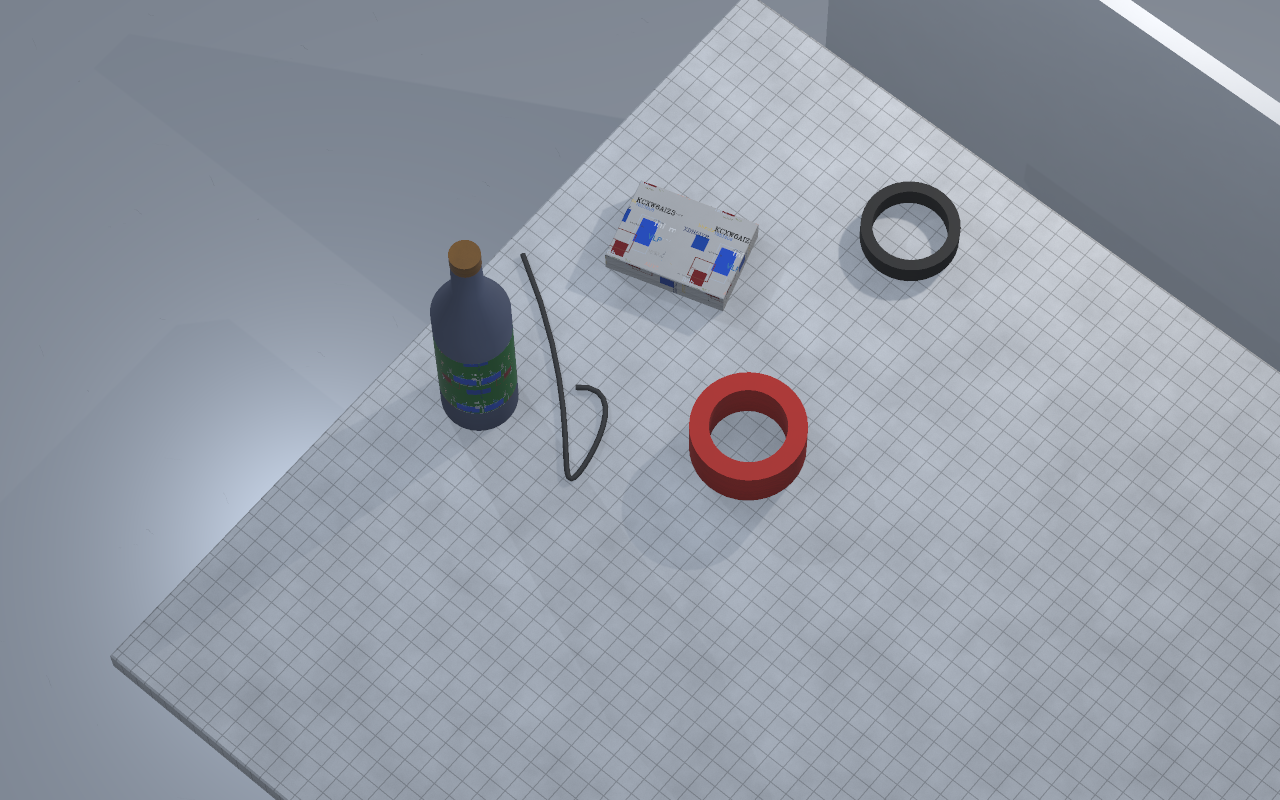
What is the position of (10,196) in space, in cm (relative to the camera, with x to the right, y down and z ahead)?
(-74.0, -23.9, 461.1)

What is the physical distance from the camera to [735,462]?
373.9cm

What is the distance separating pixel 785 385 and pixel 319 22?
45.59 inches

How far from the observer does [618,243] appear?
152.04 inches

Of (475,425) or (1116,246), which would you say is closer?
(475,425)

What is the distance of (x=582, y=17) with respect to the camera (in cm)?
470.7

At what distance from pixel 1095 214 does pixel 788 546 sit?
2.205 ft

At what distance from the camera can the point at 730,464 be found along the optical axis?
12.264 ft

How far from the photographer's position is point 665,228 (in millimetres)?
3868

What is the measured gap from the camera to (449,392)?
3.751 m

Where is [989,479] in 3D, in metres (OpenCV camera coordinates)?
(0.337, 0.077, 3.782)

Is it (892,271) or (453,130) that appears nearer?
(892,271)

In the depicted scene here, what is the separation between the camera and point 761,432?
12.483 ft

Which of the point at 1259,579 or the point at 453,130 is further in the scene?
the point at 453,130

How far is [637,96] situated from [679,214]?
0.807 meters

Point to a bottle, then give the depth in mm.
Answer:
(474, 343), 3637 mm

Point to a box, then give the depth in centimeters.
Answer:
(681,245), 386.0 centimeters

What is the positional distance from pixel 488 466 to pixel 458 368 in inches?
5.66

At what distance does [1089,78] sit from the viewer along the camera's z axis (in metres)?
4.001
